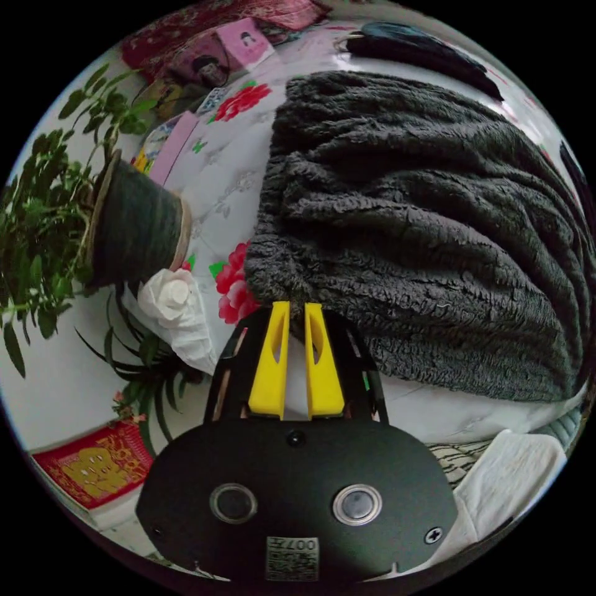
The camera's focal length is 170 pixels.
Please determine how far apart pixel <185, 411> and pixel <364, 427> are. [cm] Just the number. 90.9
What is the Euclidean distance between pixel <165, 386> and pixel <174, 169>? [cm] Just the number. 76.3
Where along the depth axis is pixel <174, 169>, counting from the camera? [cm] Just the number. 24.5
